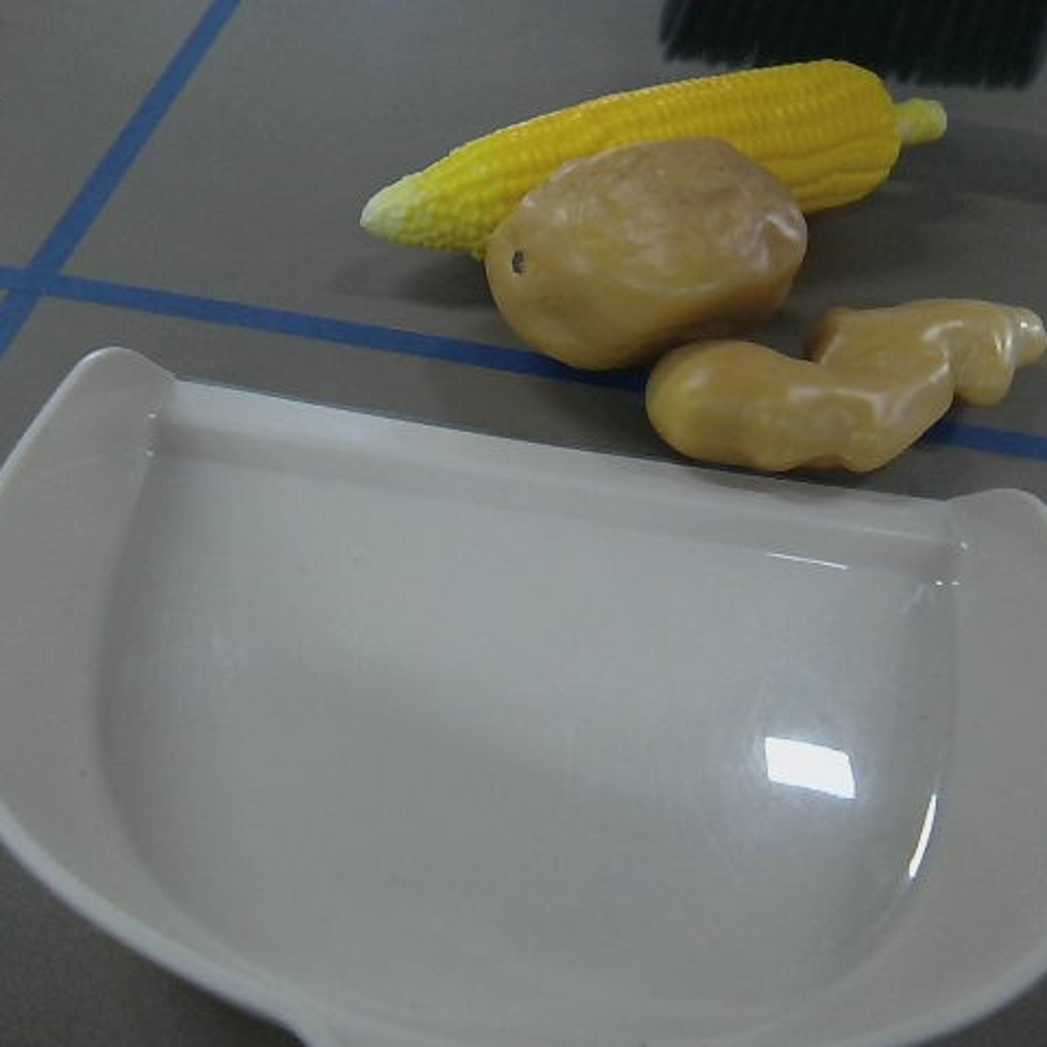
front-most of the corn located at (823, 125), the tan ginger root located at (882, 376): the tan ginger root
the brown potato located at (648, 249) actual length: 8.7 cm
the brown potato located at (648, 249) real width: 5.4 cm
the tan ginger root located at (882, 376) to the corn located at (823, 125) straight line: 10.2 cm
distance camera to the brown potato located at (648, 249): 26.1 cm
